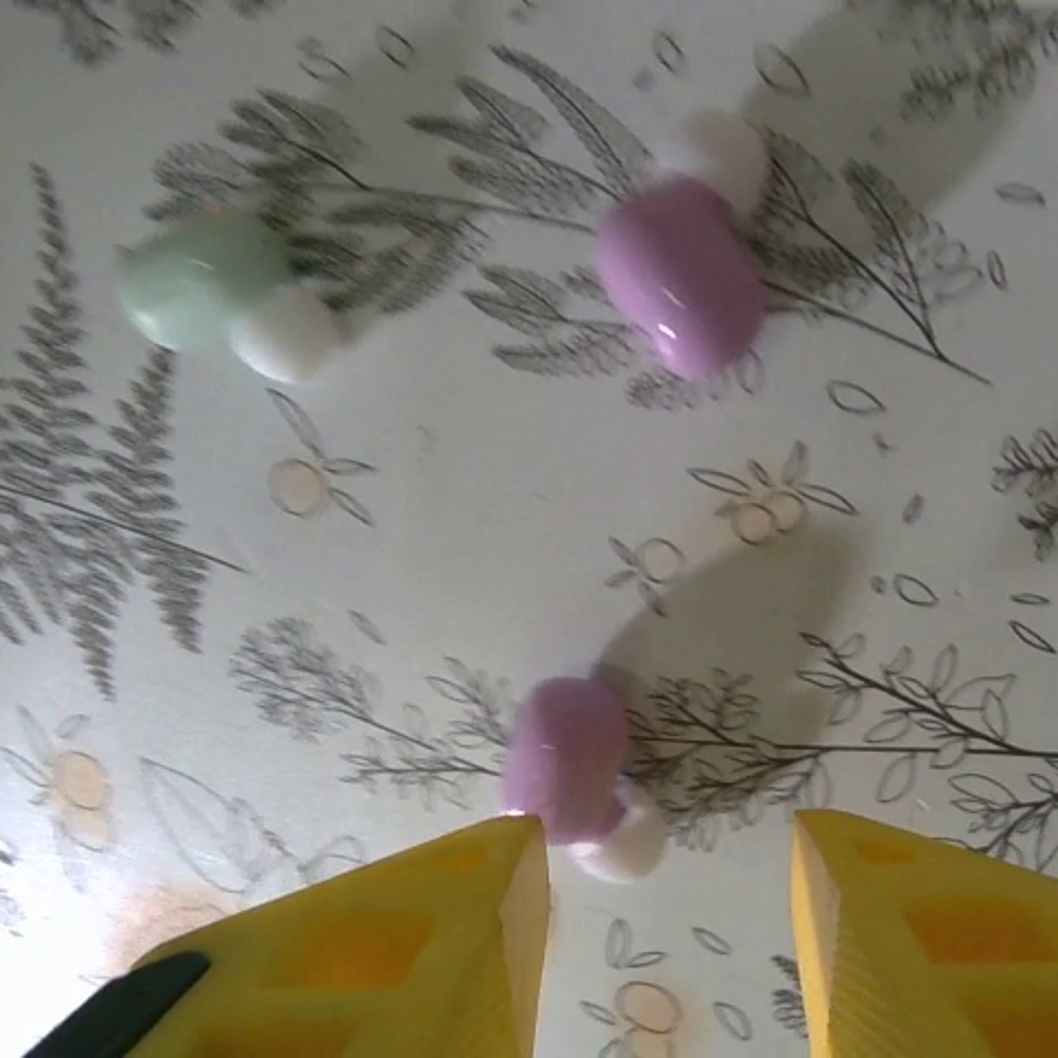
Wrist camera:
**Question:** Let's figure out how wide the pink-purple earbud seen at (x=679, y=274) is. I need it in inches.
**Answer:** 0.6 in

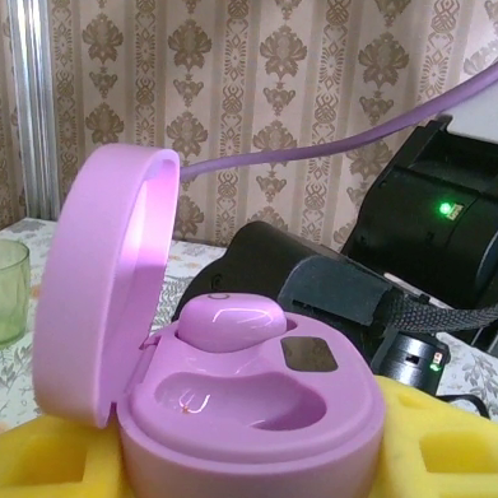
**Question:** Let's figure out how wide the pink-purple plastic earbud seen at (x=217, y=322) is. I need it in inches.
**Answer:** 0.4 in

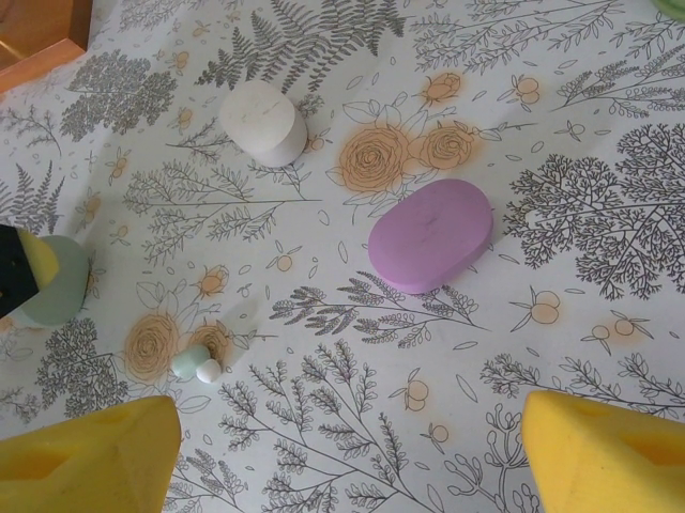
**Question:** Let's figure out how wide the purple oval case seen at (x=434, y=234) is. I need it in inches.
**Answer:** 1.6 in

